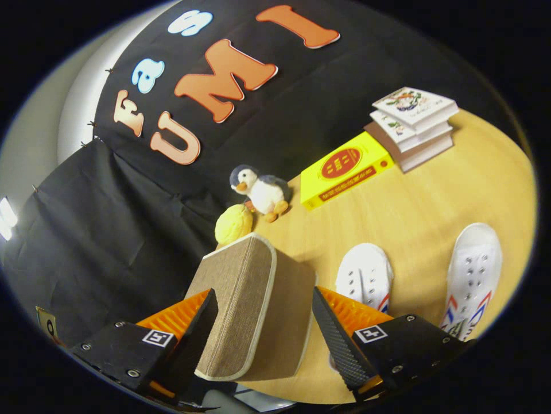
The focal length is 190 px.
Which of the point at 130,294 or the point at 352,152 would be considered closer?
the point at 352,152

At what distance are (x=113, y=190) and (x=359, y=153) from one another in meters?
1.367

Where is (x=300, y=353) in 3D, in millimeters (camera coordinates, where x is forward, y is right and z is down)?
(213, 47, 269)

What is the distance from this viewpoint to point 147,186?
1079mm

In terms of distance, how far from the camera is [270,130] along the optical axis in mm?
721

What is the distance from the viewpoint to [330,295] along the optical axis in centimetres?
12.3

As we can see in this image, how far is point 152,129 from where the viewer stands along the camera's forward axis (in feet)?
2.654

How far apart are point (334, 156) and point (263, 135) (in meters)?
0.347

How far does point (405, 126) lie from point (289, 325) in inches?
20.06

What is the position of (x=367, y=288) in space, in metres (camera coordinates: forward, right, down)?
(0.206, 0.124, 0.122)

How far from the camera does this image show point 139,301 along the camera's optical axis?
2.371 feet

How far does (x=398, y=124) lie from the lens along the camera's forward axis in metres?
0.347

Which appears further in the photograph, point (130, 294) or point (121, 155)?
point (121, 155)

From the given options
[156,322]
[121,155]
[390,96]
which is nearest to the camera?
[156,322]

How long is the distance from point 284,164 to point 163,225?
91.6cm

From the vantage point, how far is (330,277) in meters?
0.315

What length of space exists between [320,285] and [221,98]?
0.814 meters

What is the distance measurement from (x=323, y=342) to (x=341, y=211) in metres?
0.319

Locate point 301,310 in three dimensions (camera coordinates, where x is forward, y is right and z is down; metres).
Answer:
(0.262, 0.046, 0.192)

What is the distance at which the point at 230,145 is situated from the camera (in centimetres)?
81.9

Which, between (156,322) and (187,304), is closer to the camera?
(156,322)

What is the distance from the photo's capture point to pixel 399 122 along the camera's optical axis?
34.7 cm

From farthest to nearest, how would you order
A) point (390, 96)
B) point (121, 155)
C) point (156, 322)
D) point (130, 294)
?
1. point (121, 155)
2. point (130, 294)
3. point (390, 96)
4. point (156, 322)
